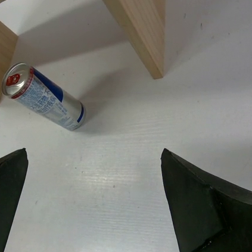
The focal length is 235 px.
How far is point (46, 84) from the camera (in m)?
0.320
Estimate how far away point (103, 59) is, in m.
0.420
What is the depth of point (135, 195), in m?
0.309
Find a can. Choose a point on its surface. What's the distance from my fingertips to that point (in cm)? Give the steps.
Where the fingertips would meet: pixel (92, 156), depth ≈ 14.9 cm
Can: pixel (44, 97), depth ≈ 31.9 cm
Forward = object depth − fingertip depth = 31.9 − 14.9 = 17.0 cm
Right of the fingertips ≈ -7.2 cm
Down from the fingertips ≈ -5.9 cm
Distance = √(forward² + right² + down²) = √(17.0² + (-7.2)² + (-5.9)²) = 19.4 cm
